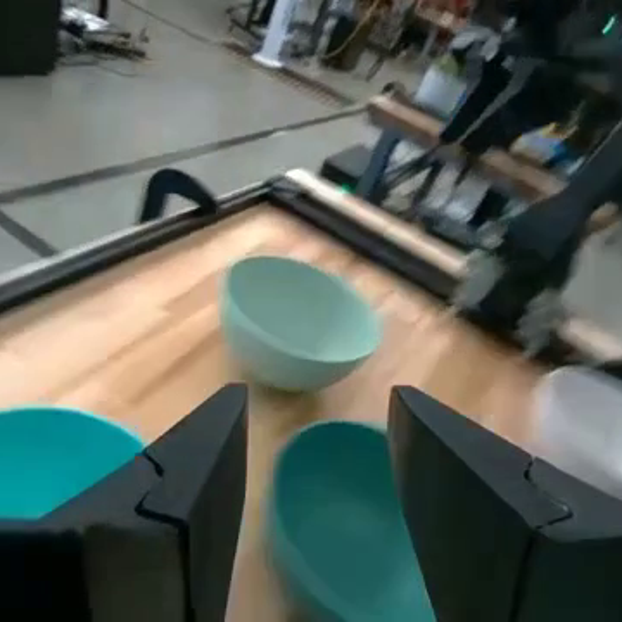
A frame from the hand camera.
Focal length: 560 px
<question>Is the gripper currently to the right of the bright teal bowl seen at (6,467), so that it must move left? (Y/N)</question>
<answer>Y.</answer>
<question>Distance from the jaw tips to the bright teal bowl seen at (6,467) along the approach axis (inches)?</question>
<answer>To be level with the bright teal bowl seen at (6,467), the gripper must still advance 7 inches.</answer>
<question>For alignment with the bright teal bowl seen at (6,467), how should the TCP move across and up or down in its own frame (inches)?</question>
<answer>To line the gripper up with the bright teal bowl seen at (6,467) in its own frame, it should move 6 inches left and 5 inches down.</answer>
